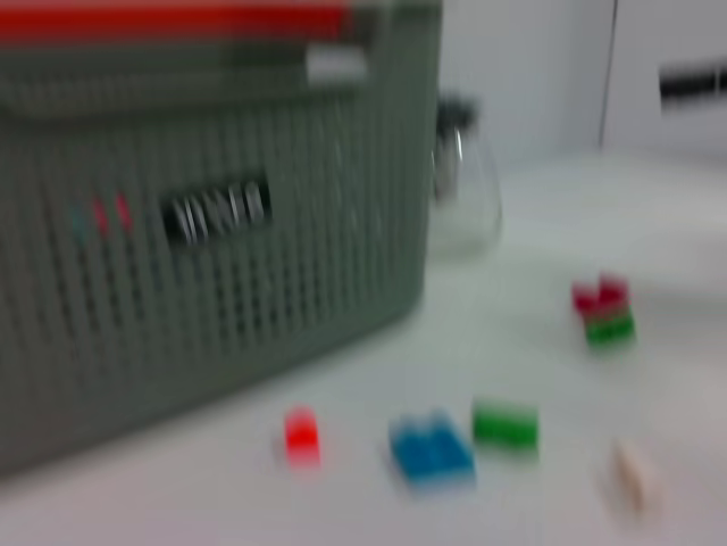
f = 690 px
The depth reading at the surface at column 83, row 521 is 30.1 centimeters.
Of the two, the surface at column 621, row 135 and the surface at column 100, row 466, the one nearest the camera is the surface at column 100, row 466.
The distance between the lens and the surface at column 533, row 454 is 33.6 centimeters.
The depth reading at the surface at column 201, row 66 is 57.1 centimeters.
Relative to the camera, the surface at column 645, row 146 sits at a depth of 97.4 centimeters.
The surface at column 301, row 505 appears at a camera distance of 30.8 centimeters.
